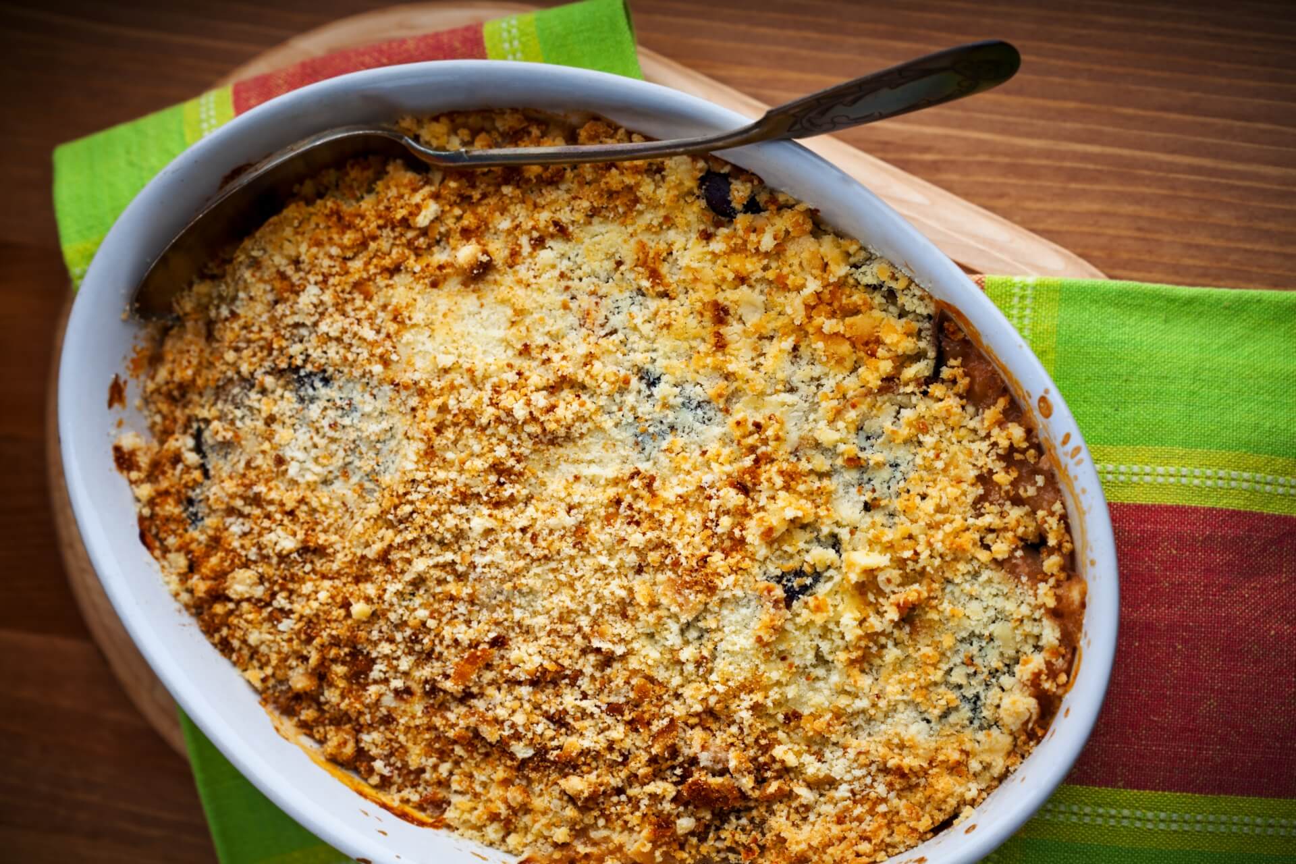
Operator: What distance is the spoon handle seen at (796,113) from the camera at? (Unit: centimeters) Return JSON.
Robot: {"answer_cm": 29}
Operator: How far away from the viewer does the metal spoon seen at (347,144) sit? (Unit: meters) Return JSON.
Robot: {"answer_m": 0.32}
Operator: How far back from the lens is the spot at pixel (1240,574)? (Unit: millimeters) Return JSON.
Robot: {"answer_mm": 328}
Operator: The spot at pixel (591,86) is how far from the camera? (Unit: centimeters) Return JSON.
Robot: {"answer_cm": 30}
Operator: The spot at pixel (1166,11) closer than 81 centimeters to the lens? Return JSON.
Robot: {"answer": true}
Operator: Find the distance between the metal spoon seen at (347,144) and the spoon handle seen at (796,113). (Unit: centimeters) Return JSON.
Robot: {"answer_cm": 12}
